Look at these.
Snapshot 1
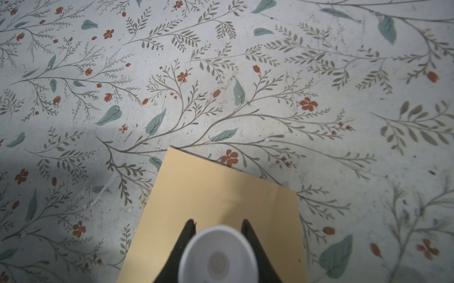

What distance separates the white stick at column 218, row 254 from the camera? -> The z-distance from the camera to the white stick at column 218, row 254 is 70 mm.
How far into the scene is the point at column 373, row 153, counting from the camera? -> The point at column 373, row 153 sits 133 mm from the camera.
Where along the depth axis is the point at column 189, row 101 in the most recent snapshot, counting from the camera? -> The distance between the lens and the point at column 189, row 101 in the most recent snapshot is 176 mm.
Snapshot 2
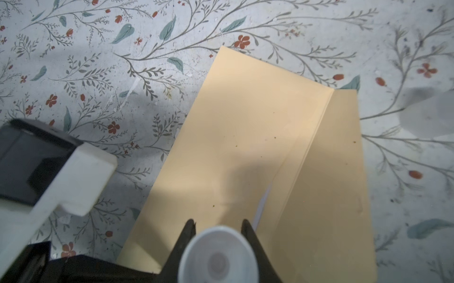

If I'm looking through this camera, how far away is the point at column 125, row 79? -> Relative to the camera, the point at column 125, row 79 sits at a depth of 185 mm.
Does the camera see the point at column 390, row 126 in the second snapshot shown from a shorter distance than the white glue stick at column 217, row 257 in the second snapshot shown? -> no
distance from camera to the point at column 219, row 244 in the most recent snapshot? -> The estimated depth of the point at column 219, row 244 in the most recent snapshot from the camera is 73 mm.
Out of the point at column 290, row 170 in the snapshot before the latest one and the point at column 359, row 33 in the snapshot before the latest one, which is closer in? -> Of the point at column 290, row 170 in the snapshot before the latest one and the point at column 359, row 33 in the snapshot before the latest one, the shallower in depth is the point at column 290, row 170 in the snapshot before the latest one.
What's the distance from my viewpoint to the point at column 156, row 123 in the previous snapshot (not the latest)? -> The distance between the lens and the point at column 156, row 123 in the previous snapshot (not the latest) is 175 mm.
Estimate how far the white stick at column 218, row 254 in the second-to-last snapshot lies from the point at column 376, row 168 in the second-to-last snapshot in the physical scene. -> The segment joining the point at column 376, row 168 in the second-to-last snapshot and the white stick at column 218, row 254 in the second-to-last snapshot has a length of 145 mm.
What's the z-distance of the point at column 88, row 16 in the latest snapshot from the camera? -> The estimated depth of the point at column 88, row 16 in the latest snapshot from the camera is 218 mm.
